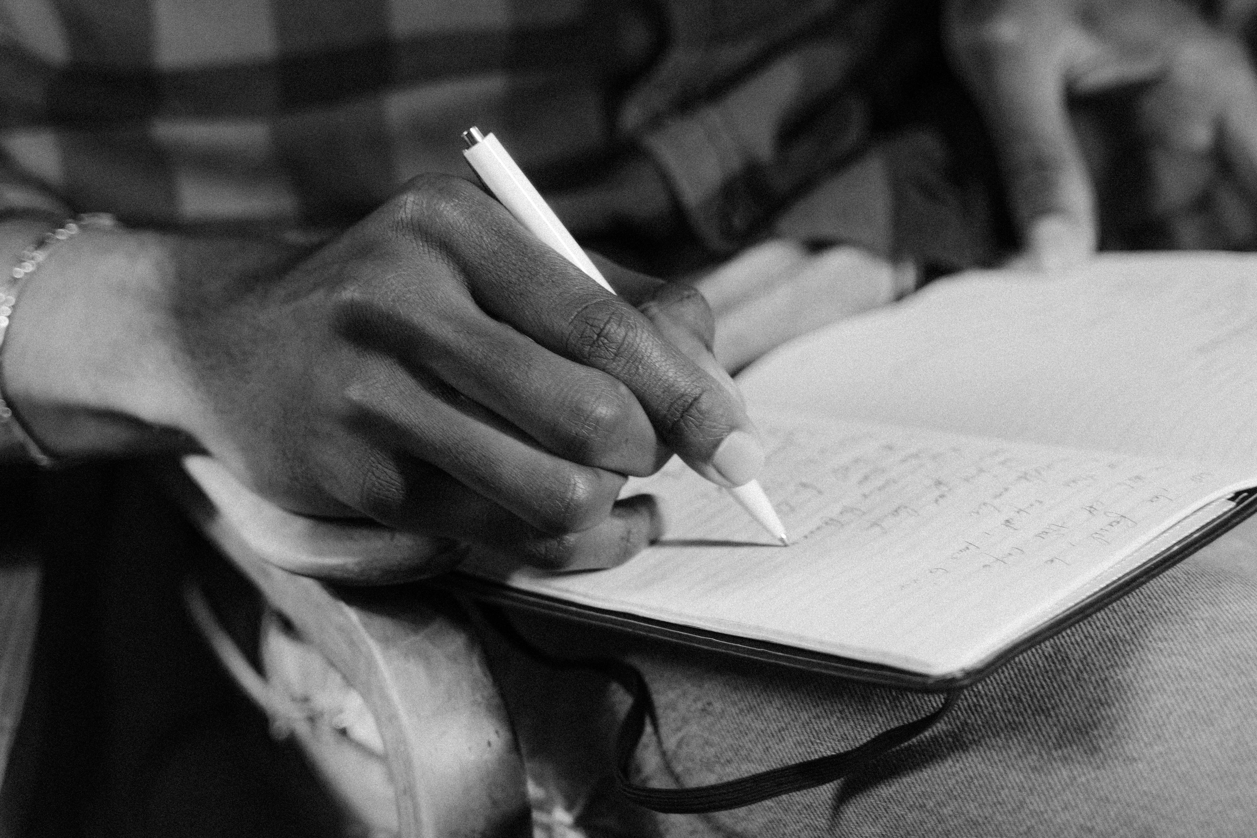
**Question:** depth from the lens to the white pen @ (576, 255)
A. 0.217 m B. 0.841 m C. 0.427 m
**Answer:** C.

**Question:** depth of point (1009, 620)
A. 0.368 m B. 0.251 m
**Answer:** A.

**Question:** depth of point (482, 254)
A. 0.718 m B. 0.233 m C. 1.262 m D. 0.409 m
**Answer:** D.

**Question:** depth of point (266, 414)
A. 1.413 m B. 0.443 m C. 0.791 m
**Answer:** B.

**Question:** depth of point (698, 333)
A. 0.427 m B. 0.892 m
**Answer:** A.

